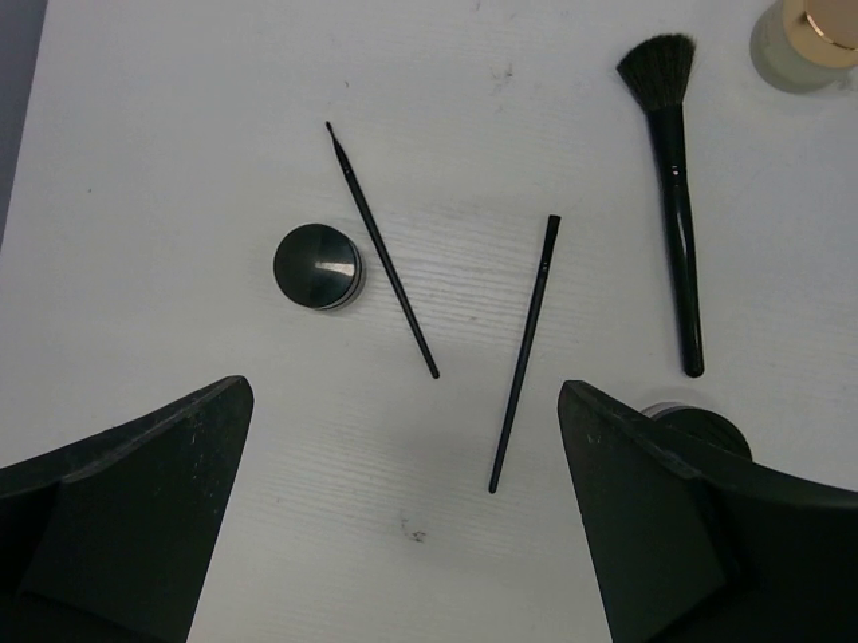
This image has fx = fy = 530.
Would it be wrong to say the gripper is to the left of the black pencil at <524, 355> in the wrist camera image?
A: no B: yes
A
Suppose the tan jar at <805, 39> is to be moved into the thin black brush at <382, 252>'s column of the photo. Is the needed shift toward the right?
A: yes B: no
B
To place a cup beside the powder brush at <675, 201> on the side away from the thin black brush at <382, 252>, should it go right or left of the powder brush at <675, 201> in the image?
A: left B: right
B
